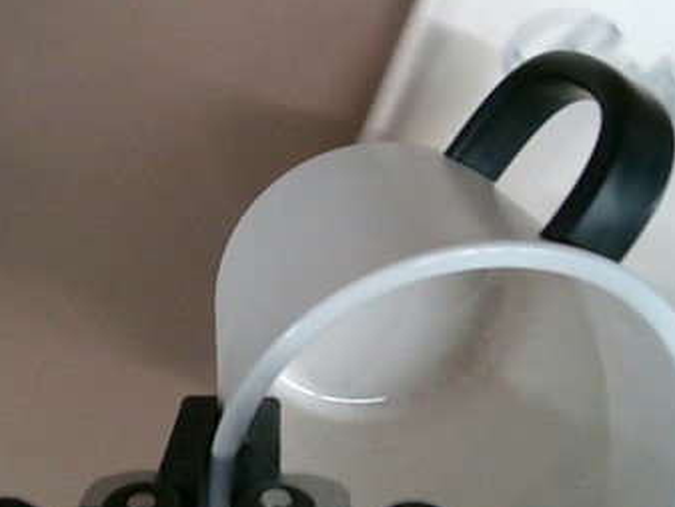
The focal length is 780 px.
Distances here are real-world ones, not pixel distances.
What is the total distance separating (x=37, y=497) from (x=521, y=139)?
214 millimetres

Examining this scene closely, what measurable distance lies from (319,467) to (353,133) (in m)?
0.093

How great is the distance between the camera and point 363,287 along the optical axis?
5.08 inches

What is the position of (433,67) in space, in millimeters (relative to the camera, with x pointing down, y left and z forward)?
(-52, -27, 215)

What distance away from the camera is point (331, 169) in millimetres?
178

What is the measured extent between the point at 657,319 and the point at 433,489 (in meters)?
0.082

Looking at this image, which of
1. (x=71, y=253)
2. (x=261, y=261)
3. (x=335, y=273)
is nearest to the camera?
(x=335, y=273)

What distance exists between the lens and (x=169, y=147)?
229 millimetres

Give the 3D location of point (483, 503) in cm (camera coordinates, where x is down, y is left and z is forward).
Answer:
(5.9, -3.4, 19.3)

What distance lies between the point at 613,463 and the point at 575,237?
0.060 metres

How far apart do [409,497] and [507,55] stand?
0.119 meters

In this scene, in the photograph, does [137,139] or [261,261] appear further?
[137,139]

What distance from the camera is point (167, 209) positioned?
0.237 meters

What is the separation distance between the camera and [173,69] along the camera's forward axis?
0.220m

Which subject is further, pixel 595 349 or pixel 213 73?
pixel 213 73

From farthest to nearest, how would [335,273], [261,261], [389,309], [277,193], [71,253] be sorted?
1. [71,253]
2. [389,309]
3. [277,193]
4. [261,261]
5. [335,273]

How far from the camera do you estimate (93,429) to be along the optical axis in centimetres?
26.9

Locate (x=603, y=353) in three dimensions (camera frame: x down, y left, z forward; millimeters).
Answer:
(21, -58, 177)

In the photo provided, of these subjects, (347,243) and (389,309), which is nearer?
(347,243)

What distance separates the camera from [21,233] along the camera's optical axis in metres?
0.241

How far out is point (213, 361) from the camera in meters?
0.258

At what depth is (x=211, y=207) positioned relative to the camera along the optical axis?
0.237 meters

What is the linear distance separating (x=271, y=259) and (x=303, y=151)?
0.079m
